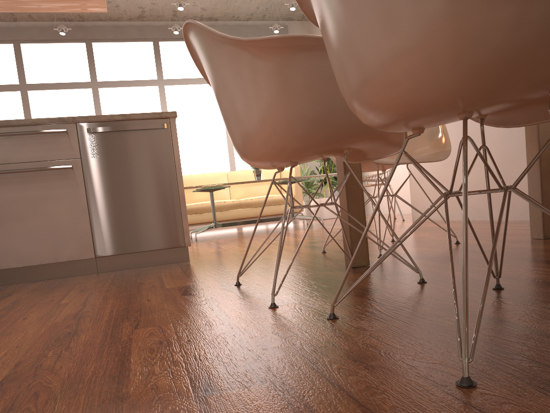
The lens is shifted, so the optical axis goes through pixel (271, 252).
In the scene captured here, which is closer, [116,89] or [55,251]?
[55,251]

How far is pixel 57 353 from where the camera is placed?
1092mm

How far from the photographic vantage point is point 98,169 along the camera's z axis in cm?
272

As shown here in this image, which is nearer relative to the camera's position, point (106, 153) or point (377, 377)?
point (377, 377)

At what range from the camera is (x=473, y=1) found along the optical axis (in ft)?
2.23

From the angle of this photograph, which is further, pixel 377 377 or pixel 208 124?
pixel 208 124

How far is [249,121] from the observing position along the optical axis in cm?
139

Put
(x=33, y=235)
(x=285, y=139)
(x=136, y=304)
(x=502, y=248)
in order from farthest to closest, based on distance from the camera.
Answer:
(x=33, y=235) → (x=136, y=304) → (x=285, y=139) → (x=502, y=248)

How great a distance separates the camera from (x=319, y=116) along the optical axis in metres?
1.35

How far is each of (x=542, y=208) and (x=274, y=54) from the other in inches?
30.9

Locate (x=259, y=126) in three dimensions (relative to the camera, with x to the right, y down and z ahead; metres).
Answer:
(-0.04, -0.37, 1.38)

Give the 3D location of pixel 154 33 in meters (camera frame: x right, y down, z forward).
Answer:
(-1.86, -3.49, 7.56)

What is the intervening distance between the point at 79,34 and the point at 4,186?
5729mm

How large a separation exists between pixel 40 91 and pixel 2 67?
595 millimetres

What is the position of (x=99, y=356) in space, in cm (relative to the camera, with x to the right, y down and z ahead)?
(-37, 23, 103)

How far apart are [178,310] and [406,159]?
1341 millimetres

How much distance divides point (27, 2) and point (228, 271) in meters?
4.42

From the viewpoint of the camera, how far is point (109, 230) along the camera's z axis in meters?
2.76

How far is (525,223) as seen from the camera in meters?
3.03

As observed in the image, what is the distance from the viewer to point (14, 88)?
23.4 feet

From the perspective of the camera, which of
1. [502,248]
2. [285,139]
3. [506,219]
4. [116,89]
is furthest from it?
[116,89]

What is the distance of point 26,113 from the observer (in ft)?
23.6

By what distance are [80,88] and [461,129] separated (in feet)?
19.5
